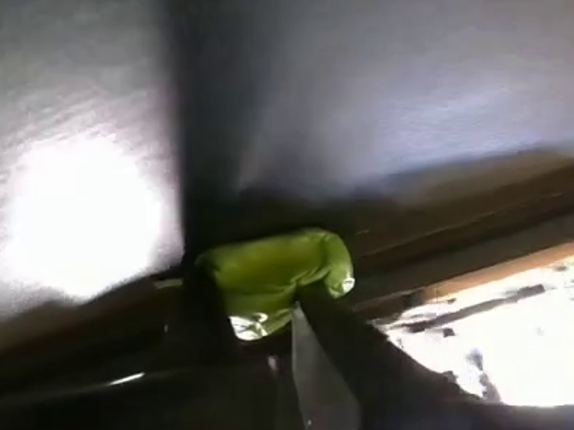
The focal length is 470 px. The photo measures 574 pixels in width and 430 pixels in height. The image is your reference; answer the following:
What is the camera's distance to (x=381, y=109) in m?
0.085

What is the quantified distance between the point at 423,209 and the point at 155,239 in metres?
0.078

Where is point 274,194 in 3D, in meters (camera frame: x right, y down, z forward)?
(-0.003, -0.004, 0.103)

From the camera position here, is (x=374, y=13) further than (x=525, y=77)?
No

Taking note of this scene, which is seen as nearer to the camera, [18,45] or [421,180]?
[18,45]

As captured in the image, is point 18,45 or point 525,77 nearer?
point 18,45

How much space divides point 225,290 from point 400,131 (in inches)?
1.92

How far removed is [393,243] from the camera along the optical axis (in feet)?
0.468

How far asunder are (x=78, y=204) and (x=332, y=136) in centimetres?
4.8

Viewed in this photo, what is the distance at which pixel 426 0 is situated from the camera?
2.55 inches

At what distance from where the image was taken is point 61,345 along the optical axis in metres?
0.147

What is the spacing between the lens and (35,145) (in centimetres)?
6.5

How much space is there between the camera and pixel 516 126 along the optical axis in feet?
0.358

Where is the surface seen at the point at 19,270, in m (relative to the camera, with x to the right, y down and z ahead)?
(-0.059, 0.012, 0.098)

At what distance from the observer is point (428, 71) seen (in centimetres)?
8.0

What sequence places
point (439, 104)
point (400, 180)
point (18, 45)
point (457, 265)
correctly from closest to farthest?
1. point (18, 45)
2. point (439, 104)
3. point (400, 180)
4. point (457, 265)

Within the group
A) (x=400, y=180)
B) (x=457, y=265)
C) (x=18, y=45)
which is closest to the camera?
(x=18, y=45)

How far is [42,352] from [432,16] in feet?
0.485

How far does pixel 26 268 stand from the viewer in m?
0.098

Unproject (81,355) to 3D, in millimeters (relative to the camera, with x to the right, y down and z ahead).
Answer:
(-68, 47, 148)

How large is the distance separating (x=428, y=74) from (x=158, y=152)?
0.152 feet

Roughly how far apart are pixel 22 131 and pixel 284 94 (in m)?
0.039

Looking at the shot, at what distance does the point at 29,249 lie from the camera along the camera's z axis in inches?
3.59
